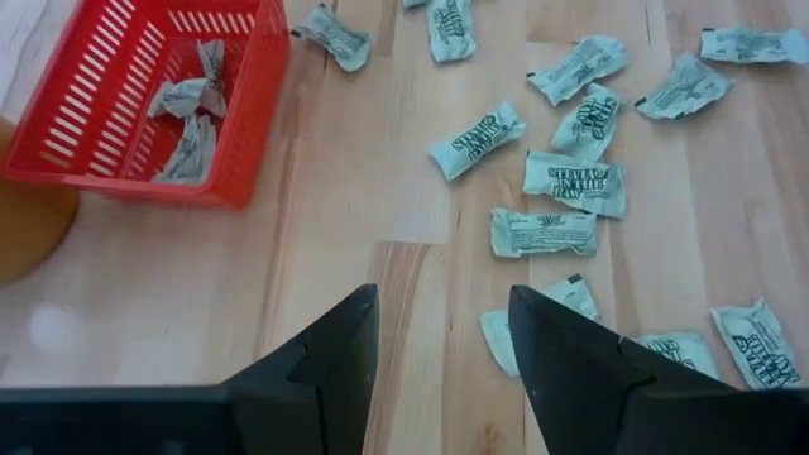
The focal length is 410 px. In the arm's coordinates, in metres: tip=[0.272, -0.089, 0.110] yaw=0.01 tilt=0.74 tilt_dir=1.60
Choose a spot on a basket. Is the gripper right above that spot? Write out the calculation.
Basket: pixel (139, 103)
Where the gripper would land: (433, 348)
Offset right in the image ≈ -0.186 m
Offset up in the image ≈ 0.154 m
Image right, in the arm's axes = (cos(yaw), sin(yaw)) = (cos(0.01), sin(0.01)) = (1.000, 0.010)
Image up, in the arm's axes = (-sin(yaw), cos(yaw)) = (-0.010, 1.000)
Move = offset right × image right + offset up × image up = -0.186 × (1.000, 0.010) + 0.154 × (-0.010, 1.000) = (-0.188, 0.152) m
New position = tip + move = (0.272, -0.089) + (-0.188, 0.152) = (0.084, 0.063) m
Length of the move = √((-0.188)² + 0.152²) = 0.242 m
Lined up (within 0.02 m)? 0.242 ≥ 0.02, so no
